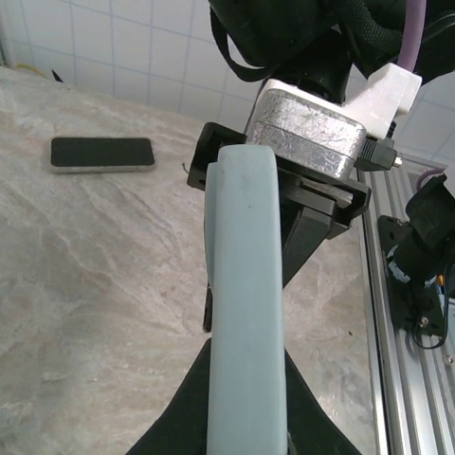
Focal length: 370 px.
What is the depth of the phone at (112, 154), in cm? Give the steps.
Physical size ≈ 14.4 cm
Edge pixels: (50, 154), (153, 154)
Apparent size = 153 - 50 = 103 px
Depth = focal length · physical size / apparent size = 370 · 14.4 / 103 = 51.7 cm
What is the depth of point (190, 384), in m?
0.069
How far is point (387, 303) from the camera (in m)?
0.485
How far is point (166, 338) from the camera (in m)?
0.395
